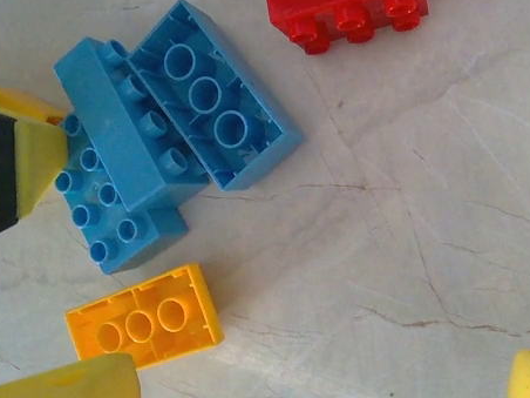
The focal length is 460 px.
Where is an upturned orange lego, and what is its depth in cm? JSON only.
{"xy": [144, 316], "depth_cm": 18.0}
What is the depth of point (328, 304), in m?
0.177
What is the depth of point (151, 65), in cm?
17.1
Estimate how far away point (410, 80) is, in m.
0.164
